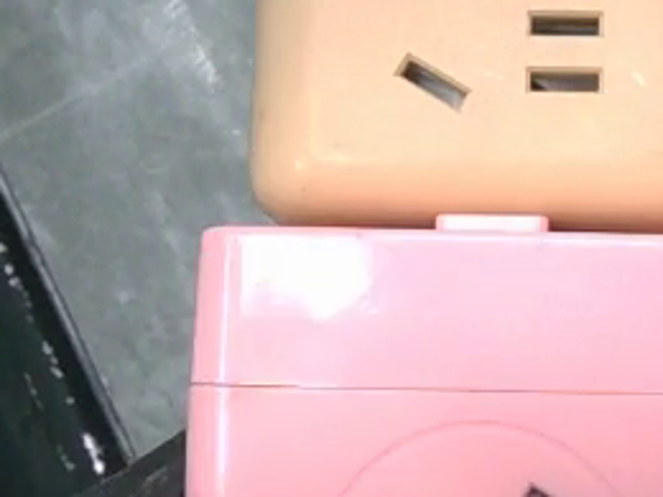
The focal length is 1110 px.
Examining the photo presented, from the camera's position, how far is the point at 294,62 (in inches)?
4.87

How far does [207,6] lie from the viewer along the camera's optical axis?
0.308 metres

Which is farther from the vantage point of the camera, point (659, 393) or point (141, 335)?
point (141, 335)

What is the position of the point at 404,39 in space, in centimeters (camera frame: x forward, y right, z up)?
(12.2, 0.8, 2.3)

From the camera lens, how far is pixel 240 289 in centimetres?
11.2

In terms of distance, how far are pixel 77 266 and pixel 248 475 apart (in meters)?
0.218

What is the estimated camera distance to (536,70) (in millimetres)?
119

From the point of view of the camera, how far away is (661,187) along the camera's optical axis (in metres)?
0.114

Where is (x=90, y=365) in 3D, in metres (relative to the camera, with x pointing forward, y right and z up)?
(0.317, -0.064, -0.032)

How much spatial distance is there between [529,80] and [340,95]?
0.020m

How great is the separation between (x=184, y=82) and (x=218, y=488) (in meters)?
0.211

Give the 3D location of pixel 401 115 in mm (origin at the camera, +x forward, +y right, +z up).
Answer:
(120, 8, 14)

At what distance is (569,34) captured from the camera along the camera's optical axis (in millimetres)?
120

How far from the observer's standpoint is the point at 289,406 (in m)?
0.110

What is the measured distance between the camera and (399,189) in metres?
0.120

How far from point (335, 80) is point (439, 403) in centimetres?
3.8

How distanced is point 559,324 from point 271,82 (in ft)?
0.140

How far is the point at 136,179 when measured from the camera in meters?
0.313

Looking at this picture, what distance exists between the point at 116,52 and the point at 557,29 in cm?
21.5
